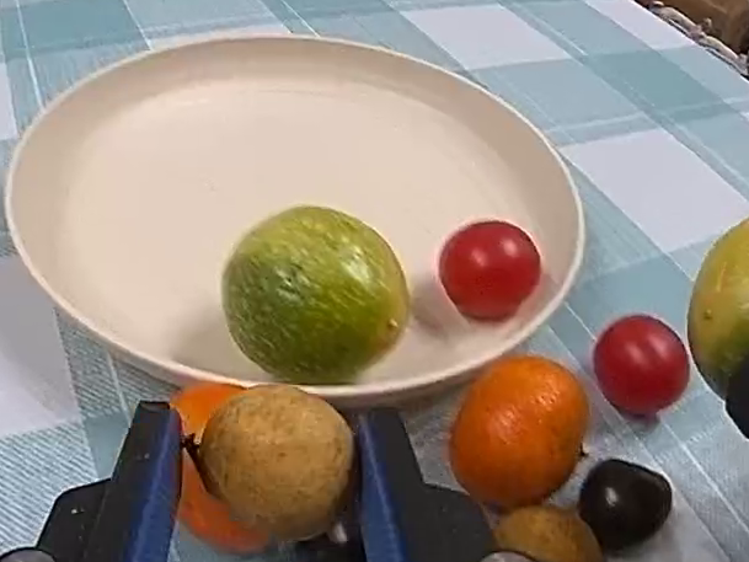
Question: With scissors working up from the picture's bottom, which of the dark purple round fruit seen at (x=624, y=506) or the small red tomato seen at (x=488, y=268) do they reach first?
Answer: The dark purple round fruit.

Question: Is it false that the small red tomato seen at (x=488, y=268) sits right of the photo's centre?
Answer: No.

Question: From the camera's viewpoint, on which side of the dark purple round fruit seen at (x=624, y=506) is the small red tomato seen at (x=488, y=268) located: right or left?
Answer: Left.

Question: If the orange mandarin seen at (x=519, y=426) were nudged slightly to the right in the image, would the gap between it and the small round tan-brown fruit seen at (x=277, y=459) in the photo shrink?
Answer: No.

Question: Were both items moved onto the same ray from the camera without changing their distances, which would be the occluded one, the small round tan-brown fruit seen at (x=277, y=459) or the large green round fruit seen at (x=316, y=296)?
Answer: The large green round fruit.

Question: Measuring in pixels up from the bottom edge of the photo, is the small round tan-brown fruit seen at (x=277, y=459) at a greater height than the small red tomato seen at (x=488, y=268)?
Answer: No.

